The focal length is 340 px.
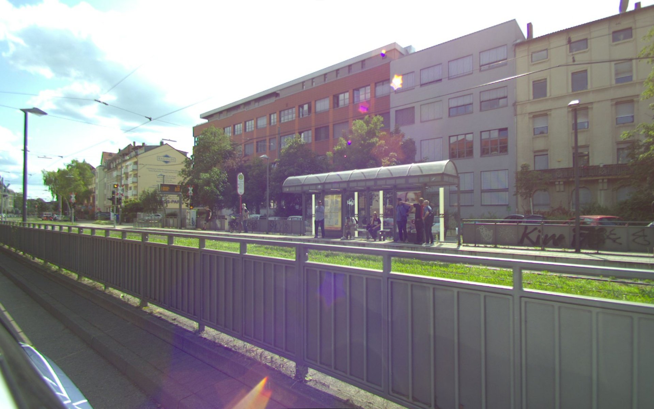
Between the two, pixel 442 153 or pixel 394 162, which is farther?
pixel 442 153

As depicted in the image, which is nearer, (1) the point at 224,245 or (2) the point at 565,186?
(1) the point at 224,245

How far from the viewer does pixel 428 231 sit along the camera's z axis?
11990 mm

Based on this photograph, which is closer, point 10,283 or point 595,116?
point 10,283

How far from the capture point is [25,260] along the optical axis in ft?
29.9

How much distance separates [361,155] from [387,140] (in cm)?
594

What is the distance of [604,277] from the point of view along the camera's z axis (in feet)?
25.9

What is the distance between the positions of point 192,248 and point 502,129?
109ft

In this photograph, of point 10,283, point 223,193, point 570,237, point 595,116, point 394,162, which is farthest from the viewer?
point 223,193

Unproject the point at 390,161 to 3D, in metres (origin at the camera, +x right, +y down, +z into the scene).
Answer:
(5.52, -3.27, 27.41)

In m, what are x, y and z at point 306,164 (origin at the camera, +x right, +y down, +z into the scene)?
(-1.57, -3.85, 34.98)

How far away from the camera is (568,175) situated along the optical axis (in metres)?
30.5

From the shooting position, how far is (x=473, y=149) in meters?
36.8

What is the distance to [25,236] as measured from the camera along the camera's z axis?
9621mm

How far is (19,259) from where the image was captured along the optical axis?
31.3 ft

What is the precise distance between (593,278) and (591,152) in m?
29.3

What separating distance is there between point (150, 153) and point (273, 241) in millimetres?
74833

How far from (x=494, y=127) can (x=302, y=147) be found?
66.2 feet

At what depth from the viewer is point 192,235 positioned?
21336mm

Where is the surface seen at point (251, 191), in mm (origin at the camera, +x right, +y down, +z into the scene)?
(-8112, -1353, 39313)

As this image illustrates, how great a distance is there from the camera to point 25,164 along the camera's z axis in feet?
35.8

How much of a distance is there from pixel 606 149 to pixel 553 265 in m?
28.3

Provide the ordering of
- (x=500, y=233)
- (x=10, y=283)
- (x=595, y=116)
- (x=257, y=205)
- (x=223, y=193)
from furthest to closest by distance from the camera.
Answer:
(x=257, y=205) → (x=223, y=193) → (x=595, y=116) → (x=500, y=233) → (x=10, y=283)
